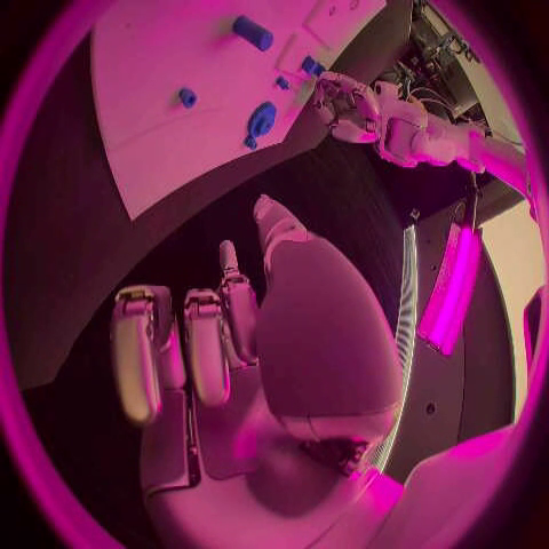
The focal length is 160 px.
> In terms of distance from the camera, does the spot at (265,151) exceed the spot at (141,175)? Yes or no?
Yes
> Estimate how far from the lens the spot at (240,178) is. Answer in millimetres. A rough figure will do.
387
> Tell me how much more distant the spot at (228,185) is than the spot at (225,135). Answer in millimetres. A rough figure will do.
158
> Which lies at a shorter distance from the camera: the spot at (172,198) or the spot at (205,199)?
spot at (172,198)
